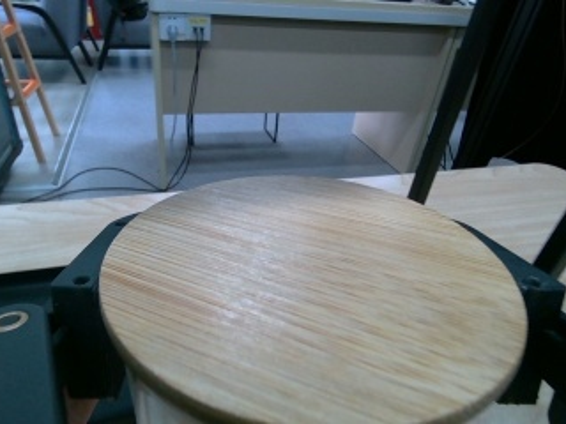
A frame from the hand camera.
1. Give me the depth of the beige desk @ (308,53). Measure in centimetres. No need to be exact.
140 centimetres
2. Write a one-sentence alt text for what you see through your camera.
A round wooden top fills the foreground between dark gripper parts, with a pale desk and trailing cables behind it.
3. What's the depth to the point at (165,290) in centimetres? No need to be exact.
7 centimetres
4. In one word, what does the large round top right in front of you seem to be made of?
Wood
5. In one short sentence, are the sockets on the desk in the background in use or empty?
The sockets are in use, with cables plugged in and hanging down.
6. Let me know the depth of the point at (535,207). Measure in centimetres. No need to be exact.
40 centimetres
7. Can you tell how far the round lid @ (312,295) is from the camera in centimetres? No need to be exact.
7 centimetres
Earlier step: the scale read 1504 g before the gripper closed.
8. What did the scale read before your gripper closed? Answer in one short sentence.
The scale read 1504 g.
